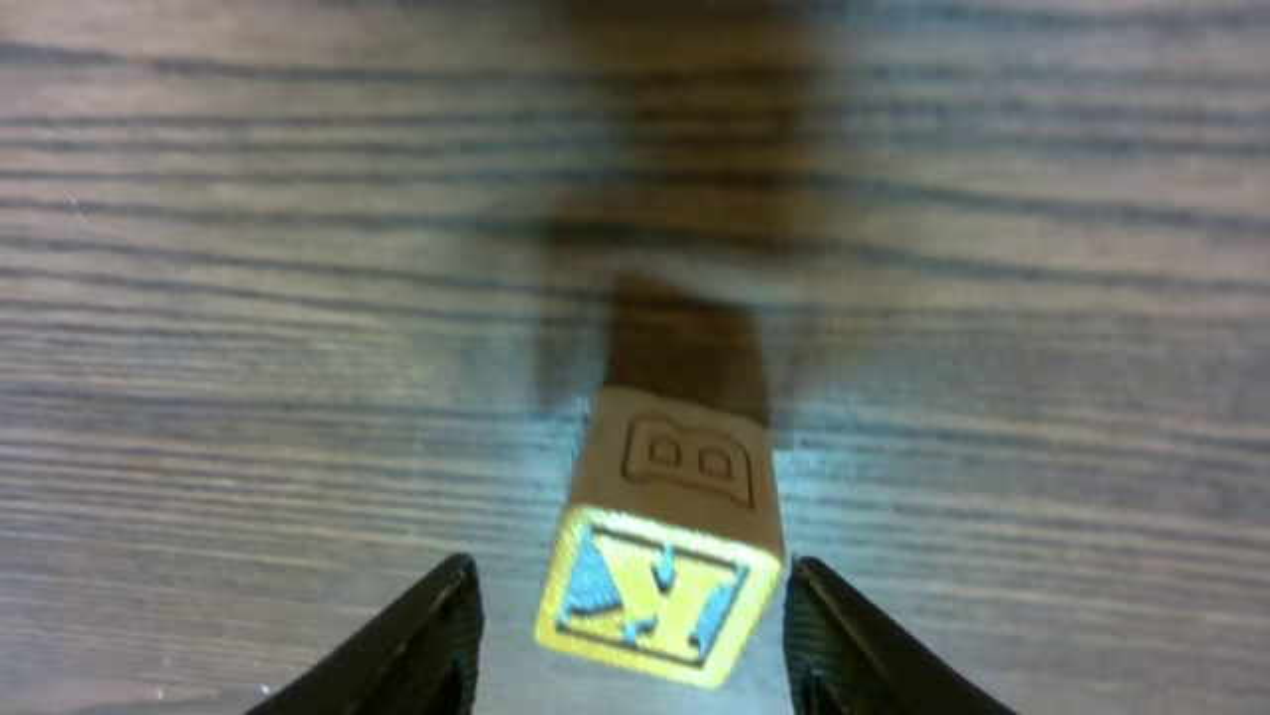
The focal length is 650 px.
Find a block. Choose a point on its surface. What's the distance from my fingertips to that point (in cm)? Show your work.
Where the fingertips would meet: pixel (627, 591), depth: about 9.5 cm
Block: pixel (667, 559), depth: about 8.6 cm
Forward = object depth - fingertip depth = 8.6 - 9.5 = -0.9 cm
Right of the fingertips: about 0.5 cm
Down from the fingertips: about -0.7 cm
Straight-line distance = sqrt(forward^2 + right^2 + down^2) = sqrt((-0.9)^2 + 0.5^2 + (-0.7)^2) = 1.2 cm
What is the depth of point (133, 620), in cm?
15.6
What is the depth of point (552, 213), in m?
0.096
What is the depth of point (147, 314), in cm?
11.3
